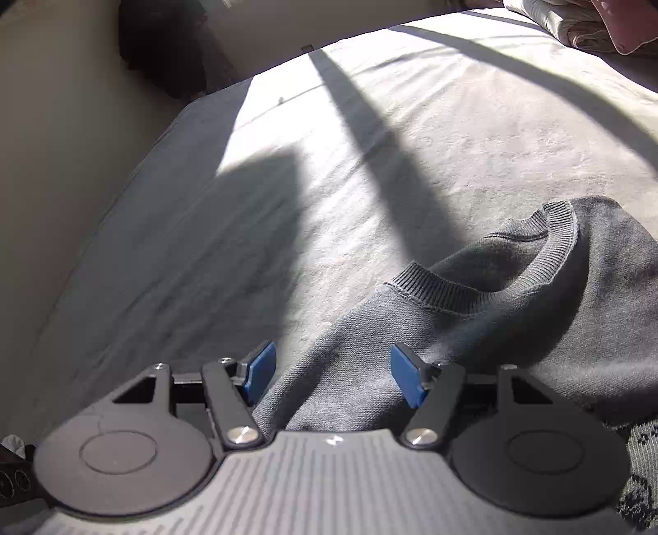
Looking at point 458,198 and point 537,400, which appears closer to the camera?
point 537,400

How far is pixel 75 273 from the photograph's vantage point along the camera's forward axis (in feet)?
2.19

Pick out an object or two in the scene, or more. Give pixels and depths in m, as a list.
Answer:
- bedsheet [370, 164]: 0.362 m

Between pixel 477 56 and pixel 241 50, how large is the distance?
2.14 metres

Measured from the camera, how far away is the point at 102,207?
130.5 centimetres

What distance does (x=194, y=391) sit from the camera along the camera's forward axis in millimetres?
77

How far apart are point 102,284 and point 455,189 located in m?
0.67

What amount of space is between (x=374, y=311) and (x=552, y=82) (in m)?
0.49

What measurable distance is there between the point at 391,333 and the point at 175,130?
1313 mm

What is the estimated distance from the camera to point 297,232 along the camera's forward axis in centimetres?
33.7

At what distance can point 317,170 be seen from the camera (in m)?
0.40

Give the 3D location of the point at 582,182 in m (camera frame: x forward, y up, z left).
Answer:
(0.219, 0.091, -0.250)

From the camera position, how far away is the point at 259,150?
52.8 centimetres

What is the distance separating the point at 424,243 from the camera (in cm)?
25.8

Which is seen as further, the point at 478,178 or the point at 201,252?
the point at 201,252

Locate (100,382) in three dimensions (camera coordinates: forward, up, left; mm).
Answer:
(339, -164, 350)

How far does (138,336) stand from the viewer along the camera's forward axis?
0.35 m
